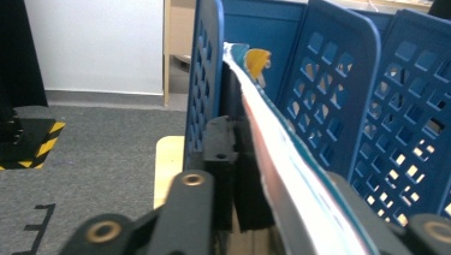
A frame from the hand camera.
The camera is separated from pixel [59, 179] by one hundred eight centimetres.
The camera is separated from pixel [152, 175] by one hundred nineteen centimetres.
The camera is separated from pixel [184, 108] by one hundred sixty-five centimetres.
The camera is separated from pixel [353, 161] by fifteen centimetres.
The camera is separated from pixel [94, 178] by one hundred twelve centimetres.
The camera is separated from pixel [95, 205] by one hundred two centimetres.
